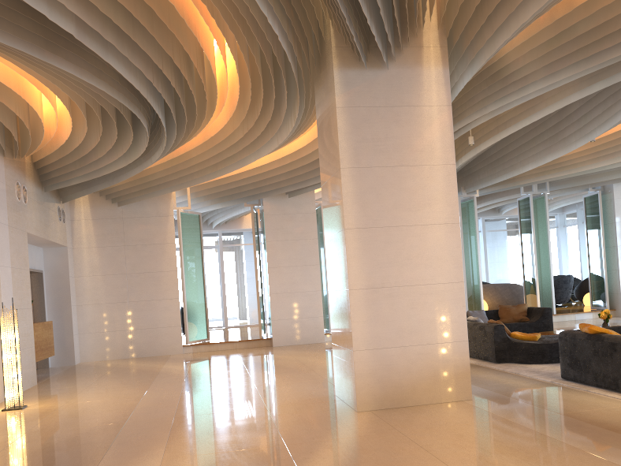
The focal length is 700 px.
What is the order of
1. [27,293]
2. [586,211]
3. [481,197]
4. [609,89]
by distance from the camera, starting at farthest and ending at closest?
[481,197], [586,211], [27,293], [609,89]

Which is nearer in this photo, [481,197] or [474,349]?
[474,349]

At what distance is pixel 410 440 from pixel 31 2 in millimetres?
4414

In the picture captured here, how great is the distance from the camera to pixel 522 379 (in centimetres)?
833

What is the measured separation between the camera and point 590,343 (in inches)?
287

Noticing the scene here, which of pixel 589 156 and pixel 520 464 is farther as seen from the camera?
pixel 589 156

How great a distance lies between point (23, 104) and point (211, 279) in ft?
47.2

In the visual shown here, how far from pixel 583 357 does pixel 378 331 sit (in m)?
2.35

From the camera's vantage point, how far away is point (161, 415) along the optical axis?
305 inches

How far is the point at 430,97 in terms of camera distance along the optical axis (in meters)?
7.42

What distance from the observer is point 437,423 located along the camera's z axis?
20.0ft

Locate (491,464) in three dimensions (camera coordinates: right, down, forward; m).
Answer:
(1.23, 1.58, 4.60)

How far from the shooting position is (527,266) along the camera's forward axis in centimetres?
1850

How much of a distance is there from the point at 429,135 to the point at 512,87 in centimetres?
204

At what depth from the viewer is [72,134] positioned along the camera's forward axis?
1186 centimetres

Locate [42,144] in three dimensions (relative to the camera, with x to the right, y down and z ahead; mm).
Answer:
(-4492, -1469, 12227)

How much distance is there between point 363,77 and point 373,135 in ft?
1.97

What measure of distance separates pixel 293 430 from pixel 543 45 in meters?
5.07

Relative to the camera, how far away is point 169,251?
1661 cm

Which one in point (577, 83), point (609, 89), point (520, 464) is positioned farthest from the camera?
point (609, 89)

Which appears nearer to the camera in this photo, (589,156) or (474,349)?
(474,349)

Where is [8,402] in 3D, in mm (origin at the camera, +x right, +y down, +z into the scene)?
(-3939, 2219, 9260)

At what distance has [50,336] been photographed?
43.8ft
